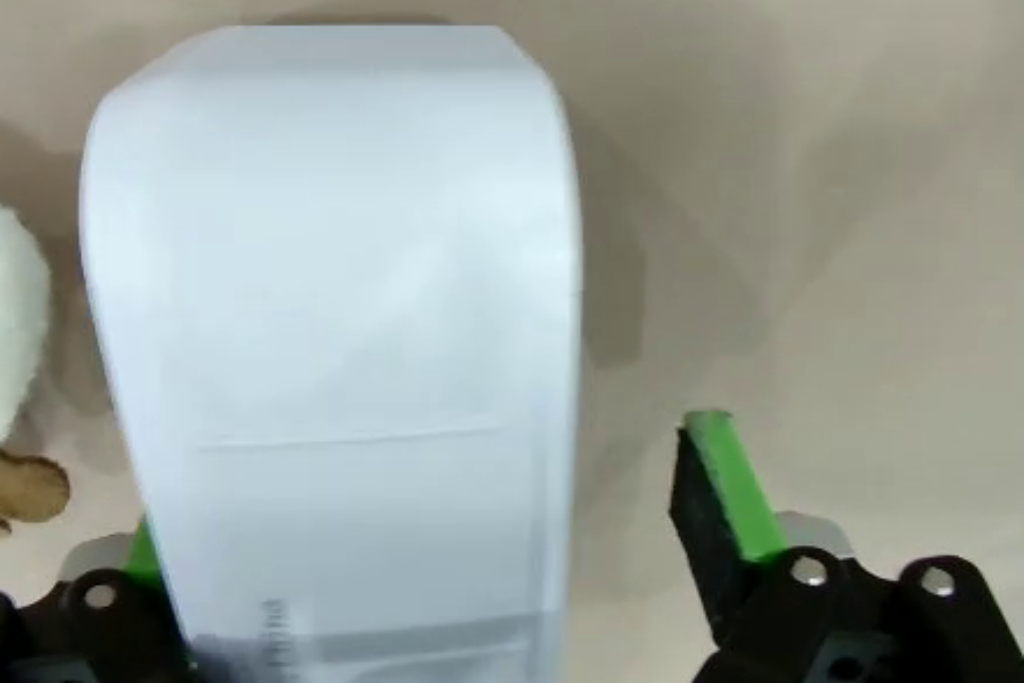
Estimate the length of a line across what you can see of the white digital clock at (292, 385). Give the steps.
Actual size ≈ 4.7 cm
Edges: (115, 398), (578, 365)
Size in pixels = sqrt((578 - 115)^2 + (398 - 365)^2) = 464 px
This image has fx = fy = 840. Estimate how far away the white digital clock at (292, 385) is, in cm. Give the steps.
Depth = focal length * actual size / size in pixels = 840 * 4.7 / 464 = 8.5 cm
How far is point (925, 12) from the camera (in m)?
0.139
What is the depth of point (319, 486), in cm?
8.2
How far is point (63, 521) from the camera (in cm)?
17.0
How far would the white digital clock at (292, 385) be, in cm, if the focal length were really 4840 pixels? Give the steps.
Depth = focal length * actual size / size in pixels = 4840 * 4.7 / 464 = 49.0 cm
